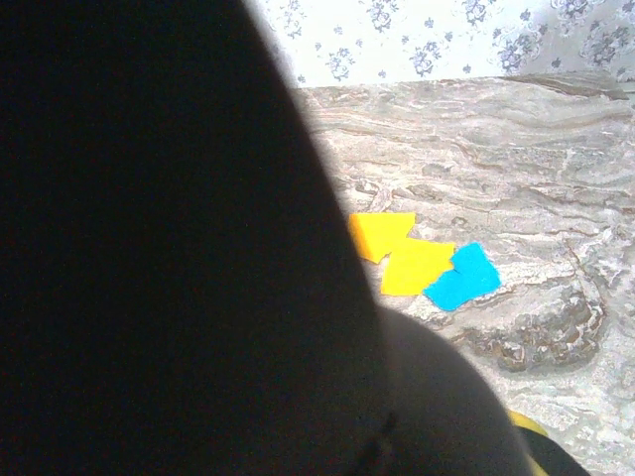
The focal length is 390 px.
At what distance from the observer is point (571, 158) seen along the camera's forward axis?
42.5 cm

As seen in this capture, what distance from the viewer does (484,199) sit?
0.402 meters

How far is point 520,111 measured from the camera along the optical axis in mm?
486

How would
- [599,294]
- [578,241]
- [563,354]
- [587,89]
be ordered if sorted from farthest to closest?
[587,89] → [578,241] → [599,294] → [563,354]

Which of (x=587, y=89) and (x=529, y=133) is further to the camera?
(x=587, y=89)

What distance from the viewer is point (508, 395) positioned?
0.283 m

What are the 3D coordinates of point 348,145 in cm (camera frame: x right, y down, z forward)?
(3.7, -11.6, 48.1)

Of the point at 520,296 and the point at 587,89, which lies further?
the point at 587,89

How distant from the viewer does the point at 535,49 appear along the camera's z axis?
0.507 meters

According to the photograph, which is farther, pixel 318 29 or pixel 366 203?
pixel 318 29

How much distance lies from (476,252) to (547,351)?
0.102 meters

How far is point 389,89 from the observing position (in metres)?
0.546

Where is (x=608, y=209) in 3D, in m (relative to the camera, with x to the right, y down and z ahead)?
(0.285, -0.028, 0.377)

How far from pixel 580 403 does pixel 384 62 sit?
0.458 meters

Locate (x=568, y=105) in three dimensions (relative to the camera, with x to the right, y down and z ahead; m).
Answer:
(0.313, -0.167, 0.482)

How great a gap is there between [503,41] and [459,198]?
25.5 centimetres

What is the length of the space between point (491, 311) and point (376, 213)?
0.147m

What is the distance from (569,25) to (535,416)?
0.475 m

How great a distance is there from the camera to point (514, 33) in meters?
0.494

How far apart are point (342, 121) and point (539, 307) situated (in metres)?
0.324

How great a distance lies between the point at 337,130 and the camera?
1.649 ft

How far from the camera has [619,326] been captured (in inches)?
12.01

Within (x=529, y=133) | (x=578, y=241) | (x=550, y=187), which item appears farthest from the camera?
(x=529, y=133)
